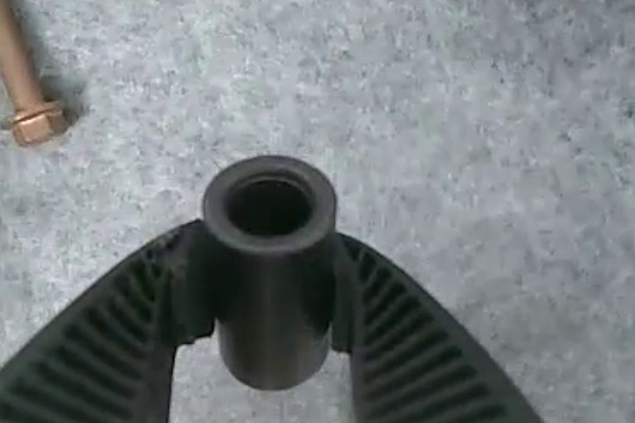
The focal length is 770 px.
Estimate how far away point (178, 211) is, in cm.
24.5
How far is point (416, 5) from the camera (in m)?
0.234
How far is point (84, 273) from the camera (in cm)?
25.0
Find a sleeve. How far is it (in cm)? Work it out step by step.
Location: (271, 338)
Endpoints: (205, 278), (336, 267)
Apparent size = √((336 − 205)² + (278 − 267)²) = 131 px
Real size ≈ 2.0 cm
Depth = focal length × real size ÷ apparent size = 770 × 2.0 ÷ 131 = 11.8 cm
